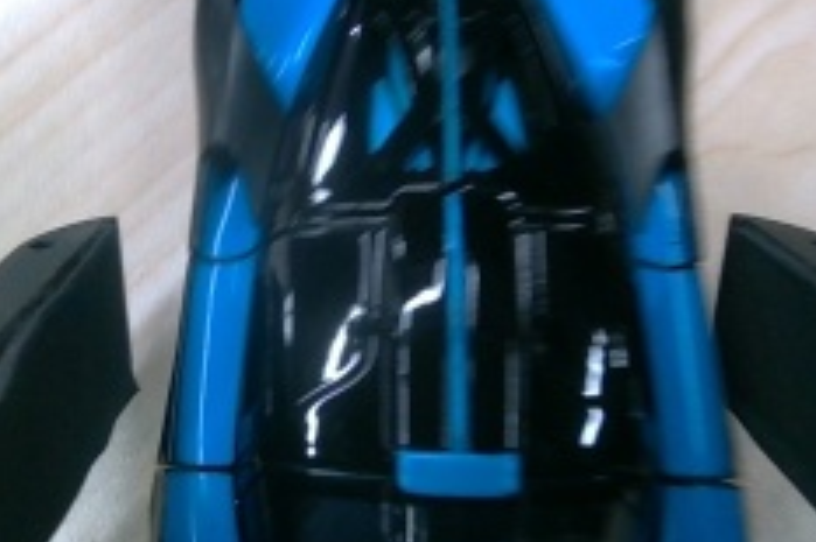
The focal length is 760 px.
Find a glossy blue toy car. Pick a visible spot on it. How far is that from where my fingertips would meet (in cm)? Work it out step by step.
Where the fingertips would meet: pixel (408, 260), depth ~ 11.4 cm
Glossy blue toy car: pixel (450, 445), depth ~ 7.3 cm
Ahead = object depth - fingertip depth = 7.3 - 11.4 = -4.1 cm
Right of the fingertips ~ 0.1 cm
Down from the fingertips ~ 1.5 cm
Straight-line distance = sqrt(ahead**2 + right**2 + down**2) = sqrt((-4.1)**2 + 0.1**2 + 1.5**2) = 4.4 cm
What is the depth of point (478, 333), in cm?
7.6
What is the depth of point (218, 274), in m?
0.079
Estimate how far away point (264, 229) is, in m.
0.082
